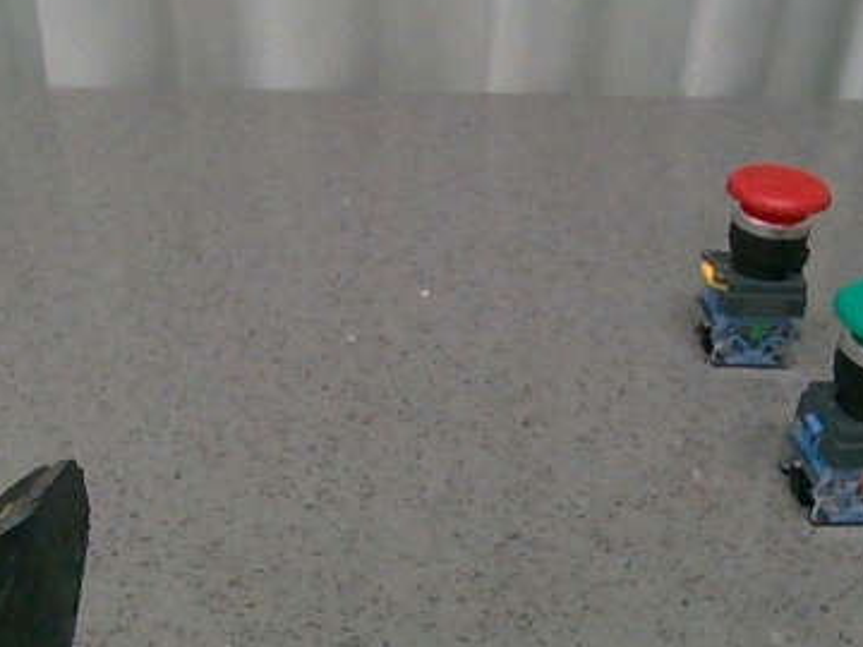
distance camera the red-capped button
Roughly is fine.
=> 35cm
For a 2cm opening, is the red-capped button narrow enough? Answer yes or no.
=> No
